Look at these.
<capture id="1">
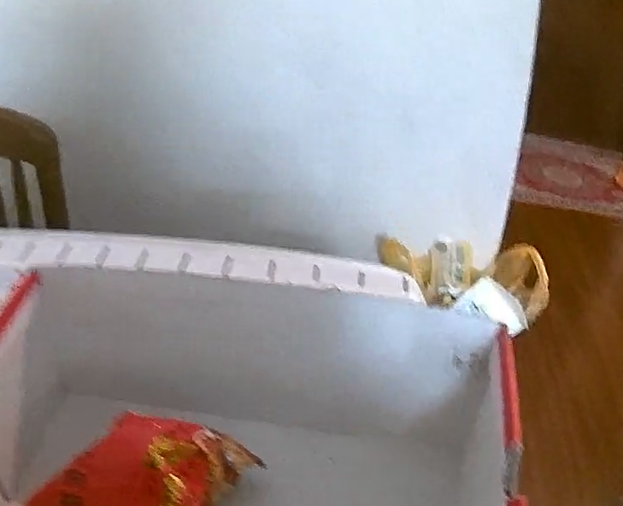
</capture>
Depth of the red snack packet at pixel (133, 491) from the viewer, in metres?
0.29
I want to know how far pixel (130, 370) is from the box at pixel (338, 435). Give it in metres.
0.14
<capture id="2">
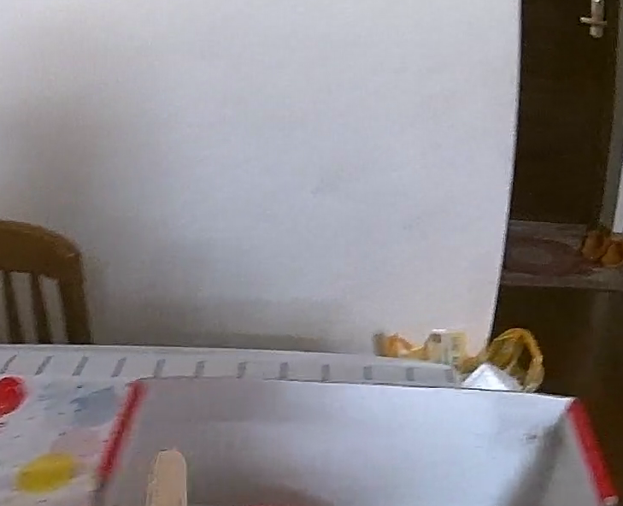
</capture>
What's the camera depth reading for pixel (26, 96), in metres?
1.10
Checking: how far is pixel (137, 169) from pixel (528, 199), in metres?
2.17
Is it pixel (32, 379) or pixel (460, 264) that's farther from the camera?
pixel (460, 264)
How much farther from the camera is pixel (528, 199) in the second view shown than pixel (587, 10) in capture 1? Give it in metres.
0.45
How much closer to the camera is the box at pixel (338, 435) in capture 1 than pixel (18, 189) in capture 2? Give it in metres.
0.77
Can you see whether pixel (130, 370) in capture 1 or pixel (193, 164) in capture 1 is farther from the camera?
pixel (193, 164) in capture 1
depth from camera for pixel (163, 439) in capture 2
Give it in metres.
0.39
